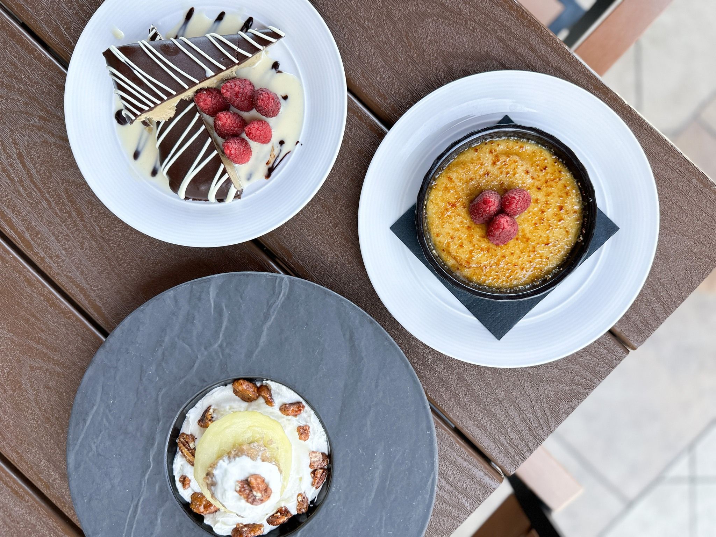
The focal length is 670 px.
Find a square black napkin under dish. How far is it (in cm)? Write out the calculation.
Location: (487, 307)
Opposite edges: (390, 230), (616, 232)
Size in the image = √((616 − 390)² + (232 − 230)²) = 226 px
Actual size ≈ 17.7 cm
Depth = focal length × actual size ÷ size in the image = 670 × 17.7 ÷ 226 = 52.5 cm
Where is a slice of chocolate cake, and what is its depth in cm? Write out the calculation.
Location: (179, 68)
Opposite edges: (116, 88), (284, 35)
Size in the image = √((284 − 116)² + (88 − 35)²) = 176 px
Actual size ≈ 13.5 cm
Depth = focal length × actual size ÷ size in the image = 670 × 13.5 ÷ 176 = 51.4 cm
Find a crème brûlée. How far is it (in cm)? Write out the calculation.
Location: (534, 223)
Opposite edges: (429, 233), (580, 195)
Size in the image = √((580 − 429)² + (233 − 195)²) = 156 px
Actual size ≈ 11.9 cm
Depth = focal length × actual size ÷ size in the image = 670 × 11.9 ÷ 156 = 51.1 cm
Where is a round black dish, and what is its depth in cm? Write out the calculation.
Location: (570, 165)
Opposite edges: (424, 254), (587, 174)
Size in the image = √((587 − 424)² + (254 − 174)²) = 182 px
Actual size ≈ 13.6 cm
Depth = focal length × actual size ÷ size in the image = 670 × 13.6 ÷ 182 = 50.1 cm
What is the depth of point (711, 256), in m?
0.54
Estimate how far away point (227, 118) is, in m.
0.51
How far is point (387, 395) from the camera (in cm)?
52.2
